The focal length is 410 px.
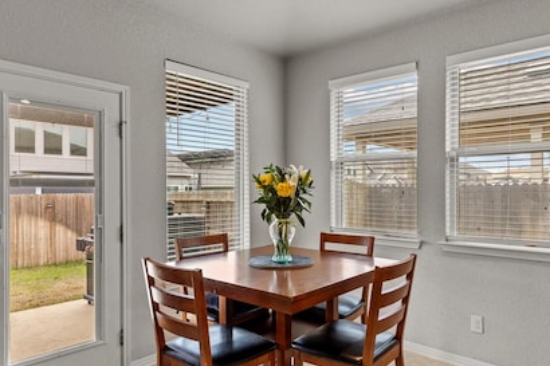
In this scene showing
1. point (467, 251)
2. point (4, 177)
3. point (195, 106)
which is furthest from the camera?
point (195, 106)

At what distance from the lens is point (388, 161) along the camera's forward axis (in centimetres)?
351

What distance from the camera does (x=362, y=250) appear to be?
3.76 metres

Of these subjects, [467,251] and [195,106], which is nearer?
[467,251]

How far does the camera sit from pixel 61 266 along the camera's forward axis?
273cm

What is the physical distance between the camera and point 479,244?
2.91m

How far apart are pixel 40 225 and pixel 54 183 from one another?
28 cm

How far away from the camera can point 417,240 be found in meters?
3.25

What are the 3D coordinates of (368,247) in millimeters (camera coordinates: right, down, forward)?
(642, 440, 2763)

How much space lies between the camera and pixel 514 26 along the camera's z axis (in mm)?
2781

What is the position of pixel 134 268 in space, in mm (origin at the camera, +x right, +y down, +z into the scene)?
(-1010, 626, 3040)

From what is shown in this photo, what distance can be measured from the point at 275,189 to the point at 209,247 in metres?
1.51

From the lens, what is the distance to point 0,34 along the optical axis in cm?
248

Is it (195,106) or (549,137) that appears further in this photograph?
(195,106)

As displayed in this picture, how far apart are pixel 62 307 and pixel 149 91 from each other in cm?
161

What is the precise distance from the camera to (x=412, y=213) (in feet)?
11.0

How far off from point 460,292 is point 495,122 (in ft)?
4.21

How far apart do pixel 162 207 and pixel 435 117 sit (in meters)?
2.23

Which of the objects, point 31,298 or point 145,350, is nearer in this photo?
point 31,298

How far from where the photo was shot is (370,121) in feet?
11.9

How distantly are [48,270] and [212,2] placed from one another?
214cm

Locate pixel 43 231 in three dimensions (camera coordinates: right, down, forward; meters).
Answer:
(-1.43, 0.30, 2.64)

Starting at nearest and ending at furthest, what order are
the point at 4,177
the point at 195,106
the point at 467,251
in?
the point at 4,177 < the point at 467,251 < the point at 195,106
